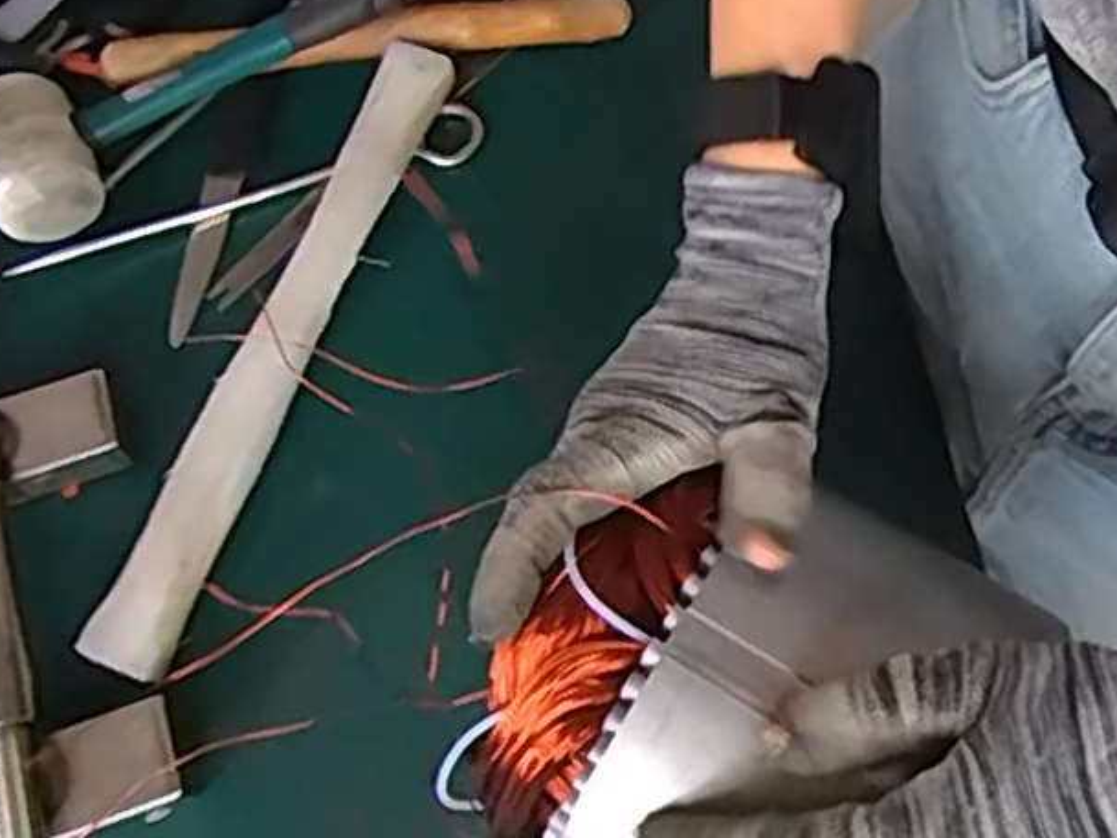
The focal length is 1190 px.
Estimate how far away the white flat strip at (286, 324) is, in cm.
51.4
